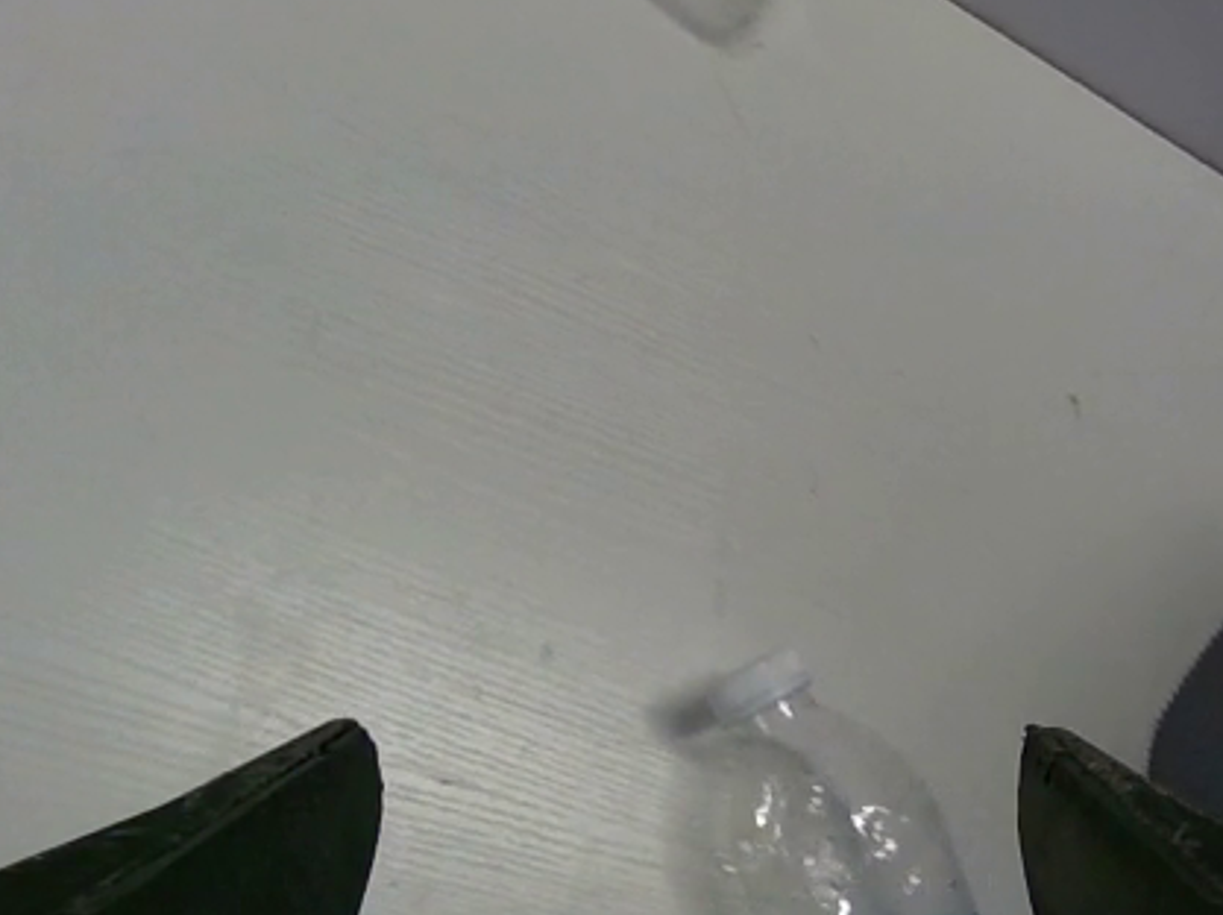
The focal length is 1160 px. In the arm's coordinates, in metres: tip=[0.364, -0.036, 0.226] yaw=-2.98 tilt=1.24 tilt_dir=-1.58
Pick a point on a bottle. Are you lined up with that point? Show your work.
Bottle: pixel (846, 890)
Where the gripper would land if lowered straight down: (394, 881)
Gap right in the picture ≈ 0.126 m
Gap up in the picture ≈ 0.001 m
Picture right, in the arm's axes = (cos(yaw), sin(yaw)) = (cos(-2.98), sin(-2.98)) = (-0.987, -0.161)
Picture up, in the arm's axes = (-sin(yaw), cos(yaw)) = (0.161, -0.987)
Move = gap right × picture right + gap up × picture up = 0.126 × (-0.987, -0.161) + 0.001 × (0.161, -0.987) = (-0.124, -0.021) m
Goal = tip + move = (0.364, -0.036) + (-0.124, -0.021) = (0.240, -0.057) m
Length of the move = √((-0.124)² + (-0.021)²) = 0.126 m
Lined up (within 0.02 m)? 0.126 ≥ 0.02, so no
